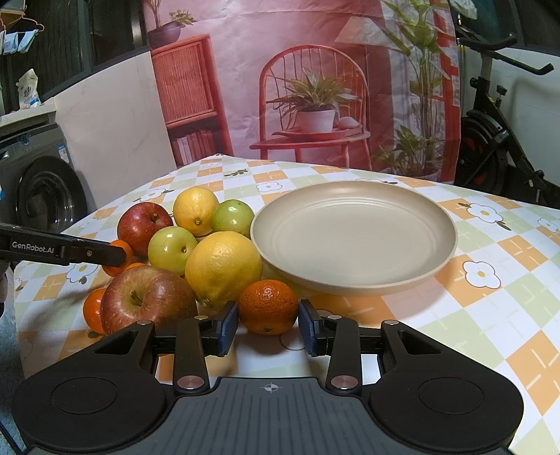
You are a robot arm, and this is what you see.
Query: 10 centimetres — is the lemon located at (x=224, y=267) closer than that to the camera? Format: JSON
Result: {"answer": false}
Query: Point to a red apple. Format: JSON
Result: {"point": [149, 300]}
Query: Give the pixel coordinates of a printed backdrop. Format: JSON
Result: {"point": [298, 83]}
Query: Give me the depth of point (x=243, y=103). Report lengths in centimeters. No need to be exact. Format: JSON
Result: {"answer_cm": 79}
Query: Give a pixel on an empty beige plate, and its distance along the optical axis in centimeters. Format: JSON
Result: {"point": [354, 238], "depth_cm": 25}
